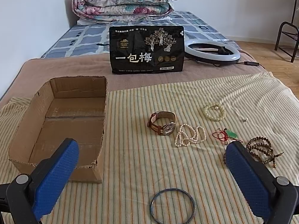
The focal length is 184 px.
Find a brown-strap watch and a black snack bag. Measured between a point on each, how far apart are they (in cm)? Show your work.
Brown-strap watch: at (162, 123), depth ~ 40.4 cm
Black snack bag: at (147, 50), depth ~ 56.6 cm
Gap across the image ~ 20.1 cm
Depth gap = 56.6 - 40.4 = 16.2 cm
Straight-line distance = sqrt(gap across the image**2 + depth gap**2) = sqrt(20.1**2 + 16.2**2) = 25.8 cm
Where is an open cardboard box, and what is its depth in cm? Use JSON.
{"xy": [67, 122], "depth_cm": 38.5}
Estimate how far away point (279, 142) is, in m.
0.334
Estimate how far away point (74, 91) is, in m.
0.457
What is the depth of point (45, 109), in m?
0.403
